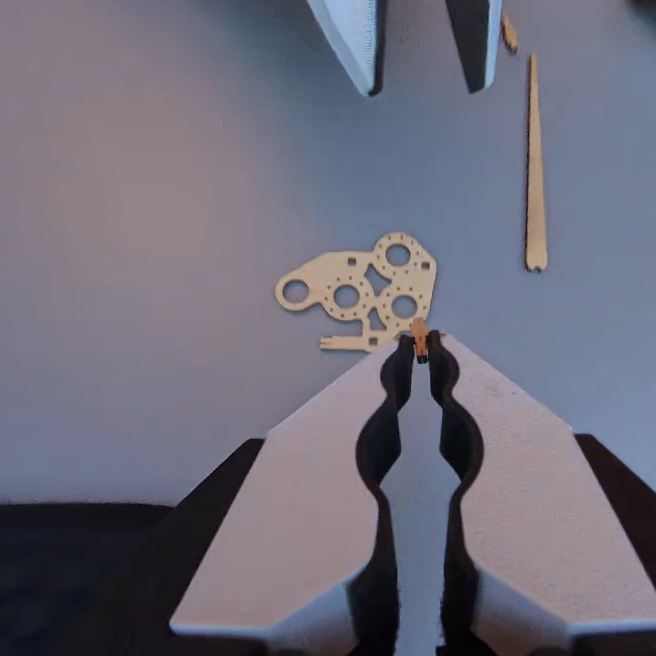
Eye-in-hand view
the thin wooden stick @ (534, 165) to point (375, 321) dist (meters): 0.097
viewer distance to point (604, 233) (meters): 0.206
distance from camera to the thin wooden stick @ (534, 165) (meters): 0.214
point (605, 537) depth value (meters): 0.066
lens-to-point (527, 208) distance (meters): 0.211
point (522, 200) z distance from camera (meters): 0.215
depth reading for point (375, 321) (meters): 0.206
